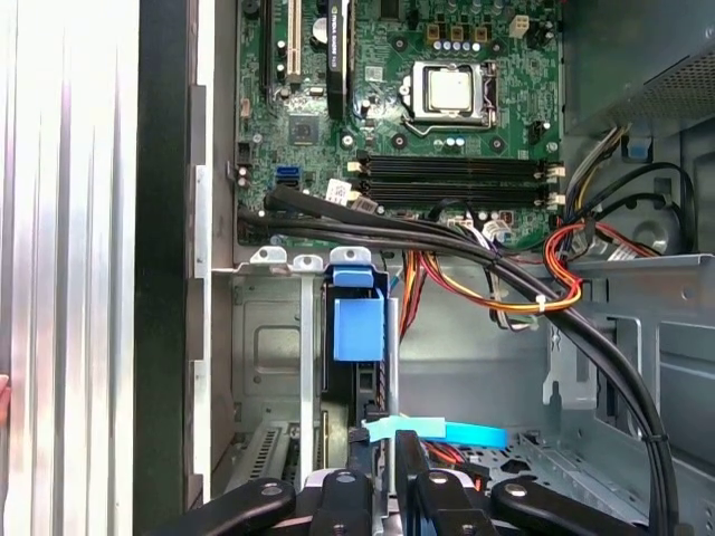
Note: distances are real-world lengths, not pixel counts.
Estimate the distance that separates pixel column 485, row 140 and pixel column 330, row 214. 153 mm
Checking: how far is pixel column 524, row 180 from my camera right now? 331 mm
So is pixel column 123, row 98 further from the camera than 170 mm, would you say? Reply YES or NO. YES
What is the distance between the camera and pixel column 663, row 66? 245 mm
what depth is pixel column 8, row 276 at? 326 mm
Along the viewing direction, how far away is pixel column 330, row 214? 257 mm
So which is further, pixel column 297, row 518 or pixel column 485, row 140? Pixel column 485, row 140
